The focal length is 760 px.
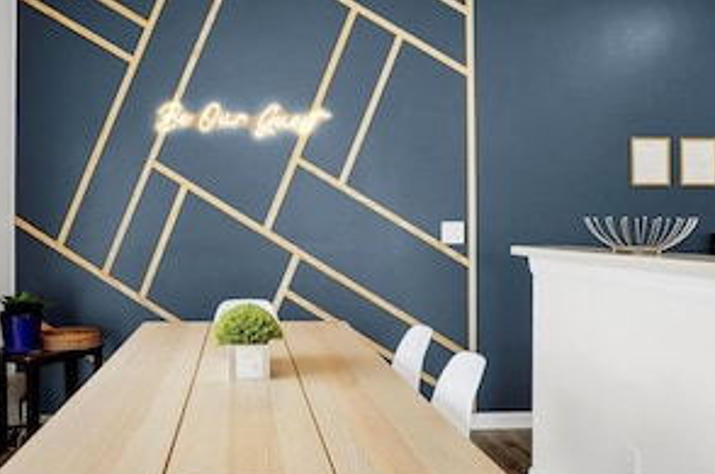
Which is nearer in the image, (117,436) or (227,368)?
(117,436)

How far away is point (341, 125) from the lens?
459cm

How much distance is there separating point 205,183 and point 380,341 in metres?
1.41

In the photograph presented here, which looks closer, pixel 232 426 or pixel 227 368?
pixel 232 426

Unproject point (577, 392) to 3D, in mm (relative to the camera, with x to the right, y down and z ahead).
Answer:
(882, 639, 3326)

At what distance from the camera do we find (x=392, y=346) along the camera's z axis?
183 inches

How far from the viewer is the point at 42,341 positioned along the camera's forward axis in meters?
3.83

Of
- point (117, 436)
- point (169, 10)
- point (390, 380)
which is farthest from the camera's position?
point (169, 10)

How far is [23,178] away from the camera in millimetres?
4292

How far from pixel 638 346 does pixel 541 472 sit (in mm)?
1091

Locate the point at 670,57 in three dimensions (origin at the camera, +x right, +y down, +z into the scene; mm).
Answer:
(1853, -1094, 4955)

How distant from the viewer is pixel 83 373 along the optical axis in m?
4.40

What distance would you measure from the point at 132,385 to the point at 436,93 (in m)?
3.09

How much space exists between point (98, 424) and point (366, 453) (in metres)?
0.63

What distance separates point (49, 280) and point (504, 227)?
2752 mm

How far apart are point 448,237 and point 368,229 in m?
0.49

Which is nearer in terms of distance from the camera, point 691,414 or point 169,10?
point 691,414

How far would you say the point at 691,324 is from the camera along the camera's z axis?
101 inches

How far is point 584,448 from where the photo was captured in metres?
3.27

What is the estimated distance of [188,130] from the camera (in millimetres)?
4430

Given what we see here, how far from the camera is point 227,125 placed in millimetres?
4466

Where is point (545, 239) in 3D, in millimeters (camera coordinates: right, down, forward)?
(1107, 12, 4839)

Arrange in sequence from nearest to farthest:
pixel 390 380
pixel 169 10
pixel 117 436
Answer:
pixel 117 436 → pixel 390 380 → pixel 169 10
